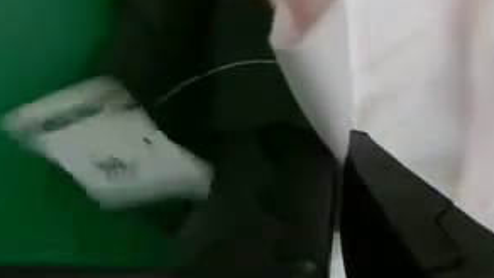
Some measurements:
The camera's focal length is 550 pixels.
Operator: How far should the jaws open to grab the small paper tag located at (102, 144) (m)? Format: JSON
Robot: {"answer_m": 0.028}
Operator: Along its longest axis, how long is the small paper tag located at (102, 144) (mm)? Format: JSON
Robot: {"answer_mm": 50}
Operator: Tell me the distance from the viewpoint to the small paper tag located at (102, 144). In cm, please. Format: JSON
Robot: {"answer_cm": 15.6}
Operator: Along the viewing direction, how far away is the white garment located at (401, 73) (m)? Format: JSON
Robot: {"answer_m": 0.148}
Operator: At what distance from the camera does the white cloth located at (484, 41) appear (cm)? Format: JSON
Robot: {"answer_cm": 16.6}
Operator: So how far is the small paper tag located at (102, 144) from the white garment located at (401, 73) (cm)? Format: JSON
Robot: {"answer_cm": 8.6}
